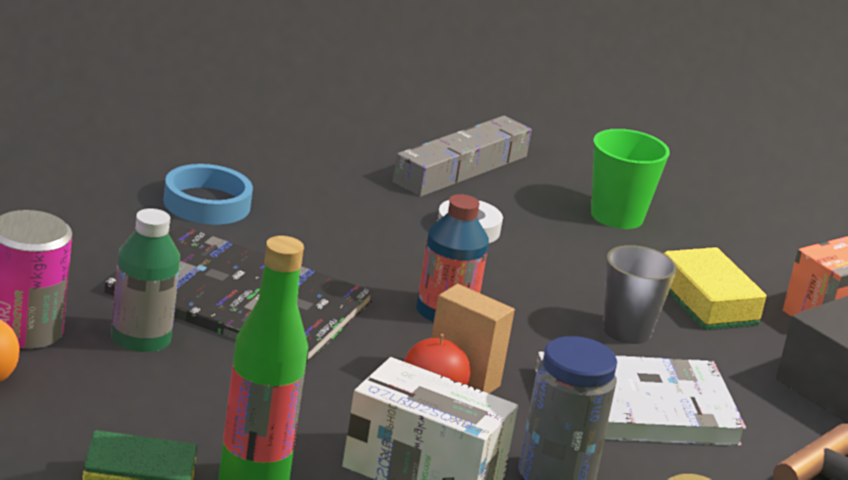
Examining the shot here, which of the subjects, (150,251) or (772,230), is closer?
(150,251)

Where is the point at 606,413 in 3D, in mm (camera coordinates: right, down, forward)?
(158, 150, 1997)

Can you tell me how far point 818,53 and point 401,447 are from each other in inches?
50.88

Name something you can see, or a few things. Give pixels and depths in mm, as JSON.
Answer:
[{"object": "box", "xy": [426, 428], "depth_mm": 1962}]

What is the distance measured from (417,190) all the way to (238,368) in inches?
25.40

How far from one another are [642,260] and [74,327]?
569 mm

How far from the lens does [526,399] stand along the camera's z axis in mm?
2164

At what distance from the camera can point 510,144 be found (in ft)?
8.56

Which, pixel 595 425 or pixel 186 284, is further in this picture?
pixel 186 284

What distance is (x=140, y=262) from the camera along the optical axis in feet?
6.88

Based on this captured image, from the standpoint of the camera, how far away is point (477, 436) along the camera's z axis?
76.48 inches

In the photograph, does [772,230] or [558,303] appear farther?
[772,230]

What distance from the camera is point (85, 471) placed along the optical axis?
190.6cm

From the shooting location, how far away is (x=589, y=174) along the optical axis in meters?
2.63

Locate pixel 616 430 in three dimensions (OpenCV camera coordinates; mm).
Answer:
(177, 175, 2120)

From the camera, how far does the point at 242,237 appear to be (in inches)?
93.26

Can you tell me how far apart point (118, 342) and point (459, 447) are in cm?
37.5

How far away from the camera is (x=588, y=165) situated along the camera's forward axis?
8.692ft
